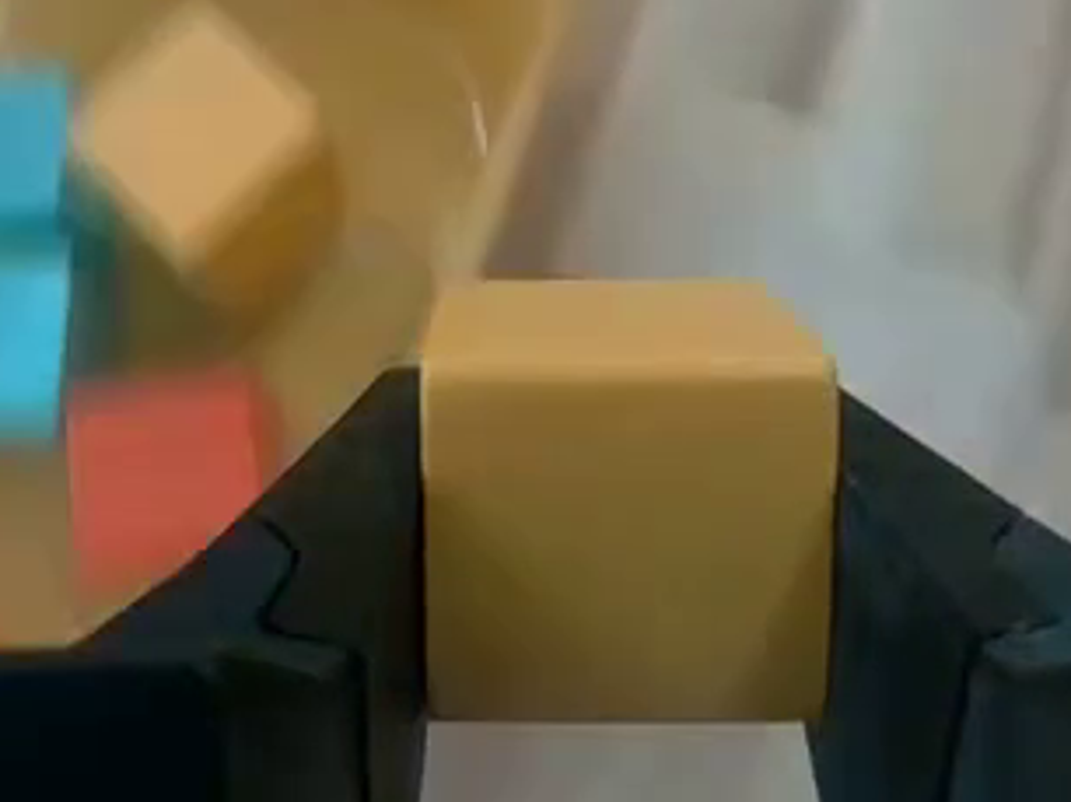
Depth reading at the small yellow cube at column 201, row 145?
The picture puts the small yellow cube at column 201, row 145 at a depth of 7.7 in.
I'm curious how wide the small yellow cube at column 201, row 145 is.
Measured across, the small yellow cube at column 201, row 145 comes to 1.9 in.
